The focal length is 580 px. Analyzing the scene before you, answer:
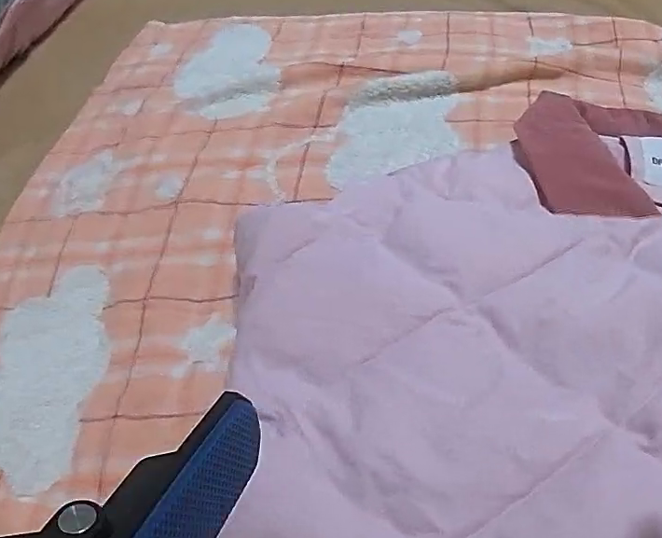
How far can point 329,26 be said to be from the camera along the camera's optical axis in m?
0.511

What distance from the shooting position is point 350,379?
0.210 metres

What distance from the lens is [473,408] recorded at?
0.192 m

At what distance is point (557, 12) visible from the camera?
1.692ft

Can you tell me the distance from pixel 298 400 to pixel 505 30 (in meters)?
0.422

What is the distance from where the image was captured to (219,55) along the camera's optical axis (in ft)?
1.611

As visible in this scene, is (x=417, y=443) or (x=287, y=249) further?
(x=287, y=249)

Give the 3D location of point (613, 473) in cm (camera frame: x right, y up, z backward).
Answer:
(9.0, -7.0, -16.5)

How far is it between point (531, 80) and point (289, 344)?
33.2cm

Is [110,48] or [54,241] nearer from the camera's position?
[54,241]

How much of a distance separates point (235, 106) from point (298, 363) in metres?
0.282

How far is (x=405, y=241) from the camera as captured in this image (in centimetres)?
24.4

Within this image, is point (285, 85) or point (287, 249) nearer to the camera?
point (287, 249)

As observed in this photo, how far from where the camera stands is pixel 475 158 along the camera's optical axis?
1.109 feet

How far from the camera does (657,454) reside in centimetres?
16.6

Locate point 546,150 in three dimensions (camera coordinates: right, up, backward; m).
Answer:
(0.128, 0.072, -0.323)

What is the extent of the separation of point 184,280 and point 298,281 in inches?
4.88
